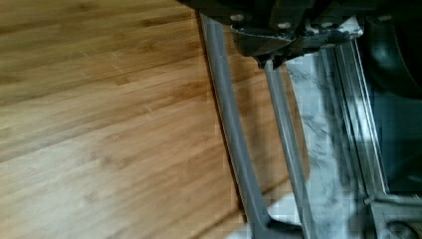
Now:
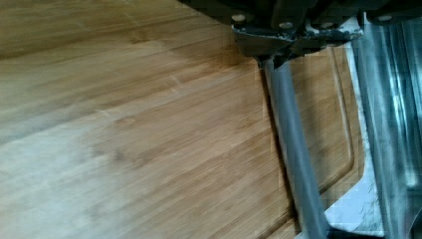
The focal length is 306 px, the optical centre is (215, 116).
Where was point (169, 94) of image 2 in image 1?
[144, 118]
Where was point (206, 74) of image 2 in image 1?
[171, 103]
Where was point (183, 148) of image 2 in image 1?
[154, 156]
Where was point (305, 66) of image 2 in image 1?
[250, 96]
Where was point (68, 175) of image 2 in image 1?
[73, 172]
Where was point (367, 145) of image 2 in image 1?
[314, 156]
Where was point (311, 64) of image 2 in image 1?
[255, 94]
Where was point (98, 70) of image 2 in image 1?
[94, 103]
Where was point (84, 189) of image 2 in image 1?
[83, 182]
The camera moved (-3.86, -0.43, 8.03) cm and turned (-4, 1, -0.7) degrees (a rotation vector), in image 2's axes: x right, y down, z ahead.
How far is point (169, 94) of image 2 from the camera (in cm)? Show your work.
Match in image 1: (144, 118)
Lens distortion: small
Corrected for the turn = (144, 118) rotated by (4, -1, 0.7) degrees = (138, 96)
Disparity in x = 138 - 169 = -31 px
Pixels from centre = 138 - 215 = -77 px
Depth = (focal length * move right - pixels from centre * move ahead) / disparity = (306 * (-3.86) - (-77) * 8.03) / (-31) = (-1181.16 - (-618.31)) / (-31) = -562.85 / (-31) = 18.2 cm
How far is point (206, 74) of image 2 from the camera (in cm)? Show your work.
Match in image 1: (171, 103)
Lens distortion: small
Corrected for the turn = (171, 103) rotated by (4, -1, 0.7) degrees = (166, 81)
Disparity in x = 166 - 206 = -40 px
Pixels from centre = 166 - 215 = -49 px
Depth = (focal length * move right - pixels from centre * move ahead) / disparity = (306 * (-3.86) - (-49) * 8.03) / (-40) = (-1181.16 - (-393.47)) / (-40) = -787.69 / (-40) = 19.7 cm
